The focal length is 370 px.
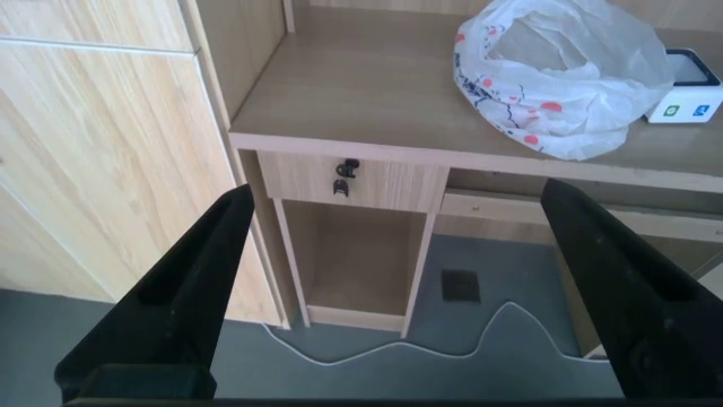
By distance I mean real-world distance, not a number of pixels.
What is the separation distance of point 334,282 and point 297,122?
536mm

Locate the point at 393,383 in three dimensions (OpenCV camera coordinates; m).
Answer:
(0.078, 0.423, 0.923)

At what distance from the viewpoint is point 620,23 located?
21.40 inches

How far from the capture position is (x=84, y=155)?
0.562 m

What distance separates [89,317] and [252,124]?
0.834 metres

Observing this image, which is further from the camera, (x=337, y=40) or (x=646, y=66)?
(x=337, y=40)

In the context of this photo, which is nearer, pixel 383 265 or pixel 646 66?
pixel 646 66

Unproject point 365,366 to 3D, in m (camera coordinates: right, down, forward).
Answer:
(0.009, 0.390, 0.945)

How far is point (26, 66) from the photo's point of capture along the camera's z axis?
1.513 ft

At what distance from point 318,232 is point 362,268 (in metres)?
0.158

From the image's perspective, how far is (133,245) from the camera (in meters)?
0.732

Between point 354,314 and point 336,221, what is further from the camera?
point 336,221

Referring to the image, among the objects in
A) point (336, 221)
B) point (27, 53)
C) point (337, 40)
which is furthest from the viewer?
point (336, 221)

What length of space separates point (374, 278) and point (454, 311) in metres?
0.255

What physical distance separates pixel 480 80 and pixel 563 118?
0.114 metres

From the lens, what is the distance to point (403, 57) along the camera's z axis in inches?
25.19

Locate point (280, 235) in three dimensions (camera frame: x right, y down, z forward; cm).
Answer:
(-16.5, 4.7, 75.6)

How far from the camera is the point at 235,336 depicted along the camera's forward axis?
97.4cm

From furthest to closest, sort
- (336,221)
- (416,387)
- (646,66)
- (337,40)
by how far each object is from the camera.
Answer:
(336,221)
(416,387)
(337,40)
(646,66)

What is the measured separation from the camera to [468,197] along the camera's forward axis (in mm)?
564

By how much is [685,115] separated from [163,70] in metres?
0.703

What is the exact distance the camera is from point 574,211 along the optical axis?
0.111 metres

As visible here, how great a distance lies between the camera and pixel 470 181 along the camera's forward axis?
56.7cm
